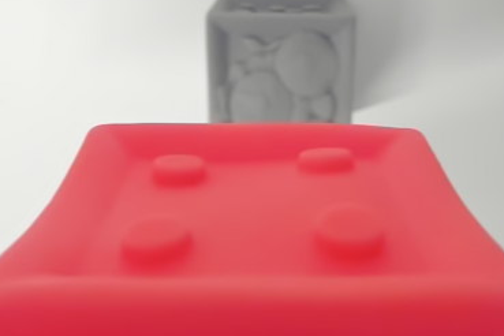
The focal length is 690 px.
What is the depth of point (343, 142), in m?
0.11
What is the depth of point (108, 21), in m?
0.30
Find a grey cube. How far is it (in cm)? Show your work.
Location: (279, 49)
Opposite edges: (209, 58), (353, 58)
Span in the image = 353 - 209 = 144 px
Physical span ≈ 5.1 cm
Depth = focal length × physical span / span in the image = 690 × 5.1 / 144 = 24.4 cm
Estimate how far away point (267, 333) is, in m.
0.07
